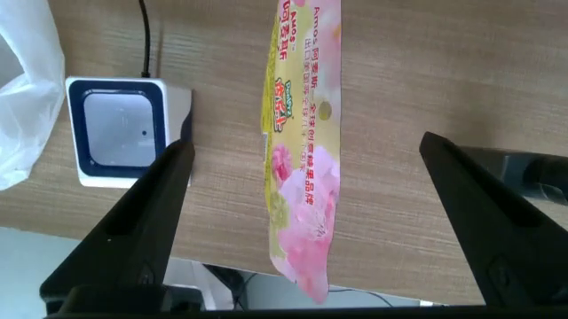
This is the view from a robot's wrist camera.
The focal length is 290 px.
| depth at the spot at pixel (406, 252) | 33.1 cm |
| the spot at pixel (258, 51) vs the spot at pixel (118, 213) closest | the spot at pixel (118, 213) |
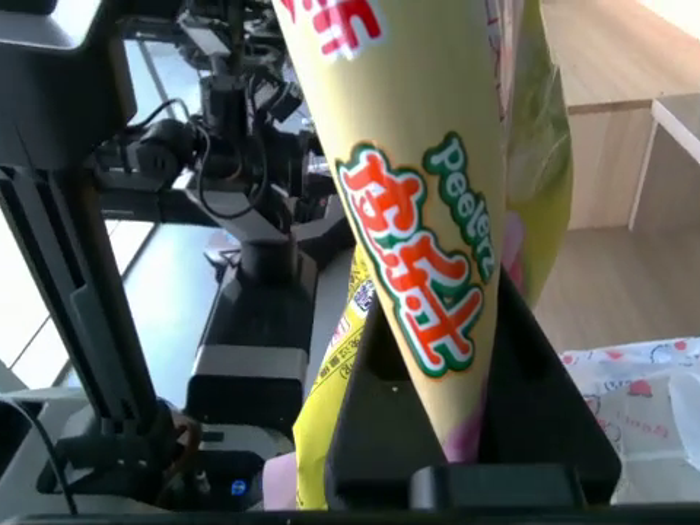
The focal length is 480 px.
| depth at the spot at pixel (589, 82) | 80.7 cm |
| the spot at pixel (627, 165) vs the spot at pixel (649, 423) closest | the spot at pixel (649, 423) |
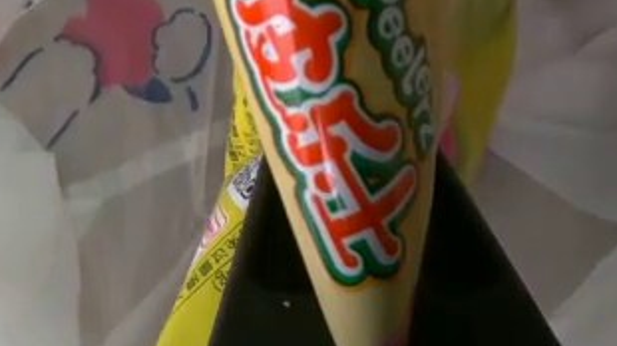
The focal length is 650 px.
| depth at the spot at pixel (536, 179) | 19.6 cm |
